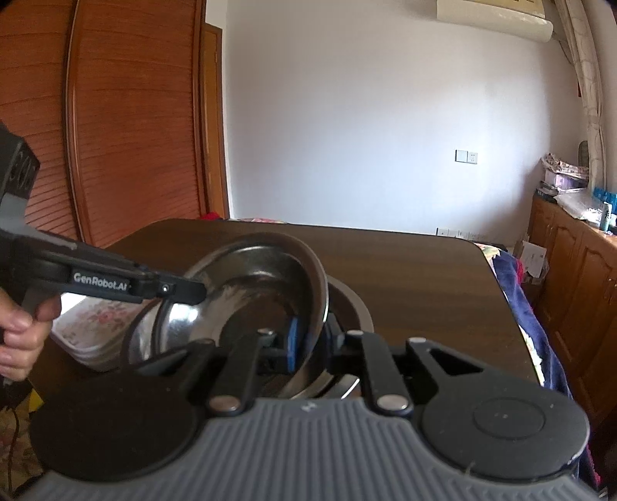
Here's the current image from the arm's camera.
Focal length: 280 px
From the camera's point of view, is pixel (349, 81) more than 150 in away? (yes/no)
no

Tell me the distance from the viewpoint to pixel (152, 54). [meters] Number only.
0.822

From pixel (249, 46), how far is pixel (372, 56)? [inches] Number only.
40.3

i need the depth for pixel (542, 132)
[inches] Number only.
53.9

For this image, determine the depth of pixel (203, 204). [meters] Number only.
1.362

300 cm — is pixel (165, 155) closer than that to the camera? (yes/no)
yes

